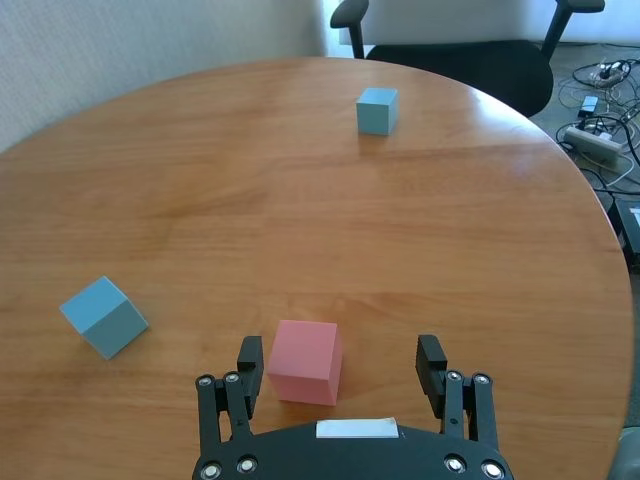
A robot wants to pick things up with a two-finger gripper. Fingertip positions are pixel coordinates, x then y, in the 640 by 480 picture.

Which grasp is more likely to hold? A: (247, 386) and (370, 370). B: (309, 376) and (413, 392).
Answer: A

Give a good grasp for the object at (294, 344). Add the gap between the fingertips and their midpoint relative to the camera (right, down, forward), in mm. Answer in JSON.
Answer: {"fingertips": [[262, 366], [360, 375]], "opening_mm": 53, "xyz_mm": [-3, 66, 205]}

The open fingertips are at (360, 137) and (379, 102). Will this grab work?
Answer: Yes

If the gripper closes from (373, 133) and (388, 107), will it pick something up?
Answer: Yes

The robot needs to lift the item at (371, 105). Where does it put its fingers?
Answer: [[352, 117], [405, 121]]

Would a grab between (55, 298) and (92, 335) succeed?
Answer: No

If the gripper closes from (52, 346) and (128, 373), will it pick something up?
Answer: No

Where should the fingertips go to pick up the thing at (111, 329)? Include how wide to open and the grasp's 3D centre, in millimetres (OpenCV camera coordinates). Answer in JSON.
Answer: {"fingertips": [[76, 375], [157, 290]], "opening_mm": 66, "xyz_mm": [-120, 53, 240]}

